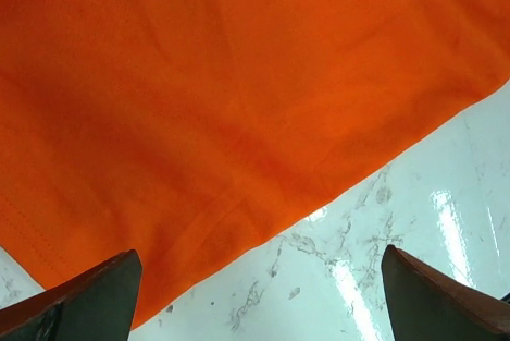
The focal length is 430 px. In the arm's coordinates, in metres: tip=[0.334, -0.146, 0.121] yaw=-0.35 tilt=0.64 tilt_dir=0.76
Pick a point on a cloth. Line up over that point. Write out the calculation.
Cloth: at (165, 100)
Where the gripper would land: (201, 184)
Offset right in the picture ~ -0.016 m
Offset up in the picture ~ 0.047 m
Picture right, in the arm's axes = (cos(yaw), sin(yaw)) = (cos(-0.35), sin(-0.35)) = (0.939, -0.343)
Picture up, in the arm's axes = (-sin(yaw), cos(yaw)) = (0.343, 0.939)
Move = offset right * picture right + offset up * picture up = -0.016 * (0.939, -0.343) + 0.047 * (0.343, 0.939) = (0.001, 0.050) m
Goal = tip + move = (0.334, -0.146) + (0.001, 0.050) = (0.335, -0.096) m
Distance to move = sqrt(0.001**2 + 0.050**2) = 0.050 m
Lined up to begin with (within 0.02 m)? 0.050 >= 0.02, so no
